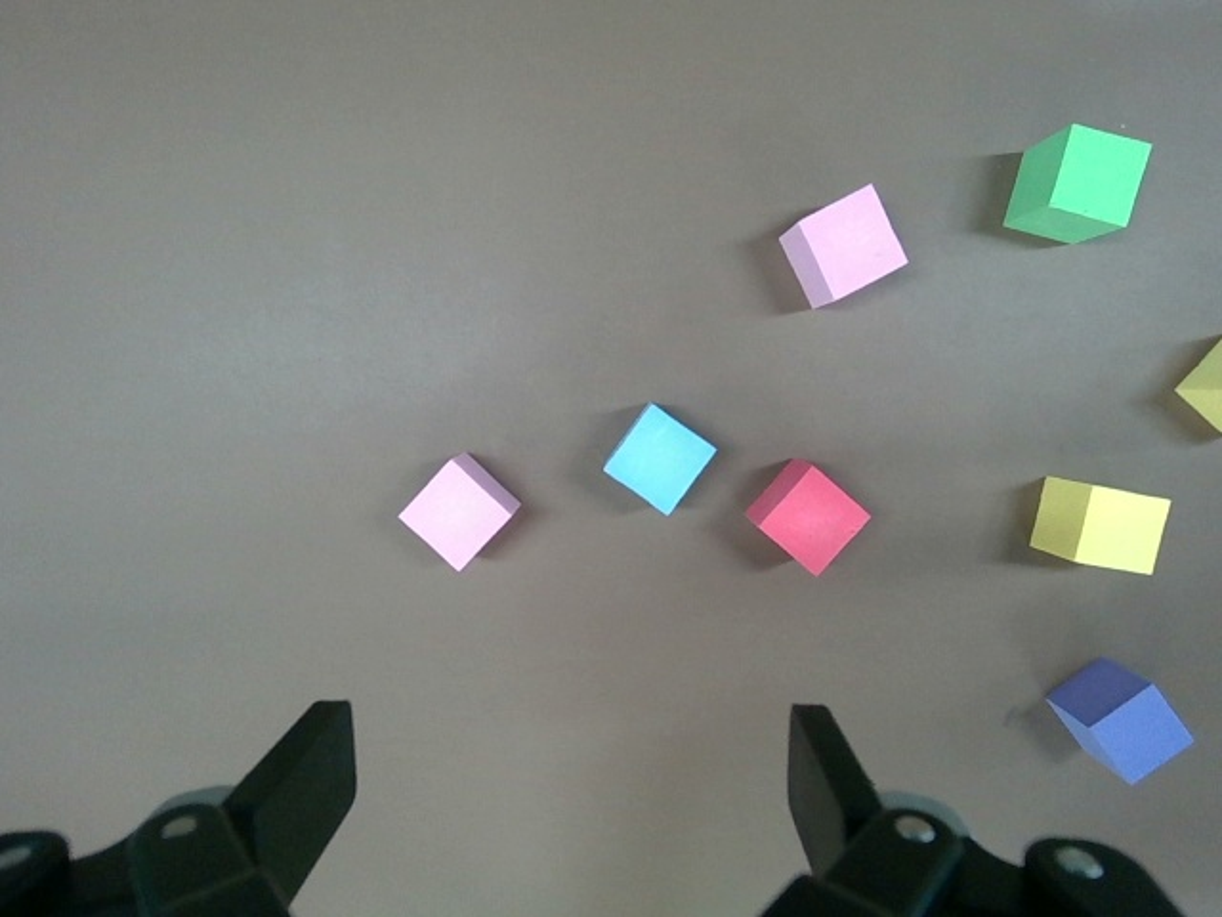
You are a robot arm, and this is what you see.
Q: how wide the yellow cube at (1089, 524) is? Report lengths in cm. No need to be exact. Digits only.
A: 6
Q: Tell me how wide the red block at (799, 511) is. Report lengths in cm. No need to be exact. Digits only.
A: 7
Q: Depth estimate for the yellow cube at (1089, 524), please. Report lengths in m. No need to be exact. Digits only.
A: 0.55
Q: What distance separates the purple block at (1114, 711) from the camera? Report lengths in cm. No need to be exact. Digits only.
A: 57
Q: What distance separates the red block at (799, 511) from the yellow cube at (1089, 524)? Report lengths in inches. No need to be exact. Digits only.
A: 9
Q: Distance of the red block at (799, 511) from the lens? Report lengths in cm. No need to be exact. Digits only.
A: 56
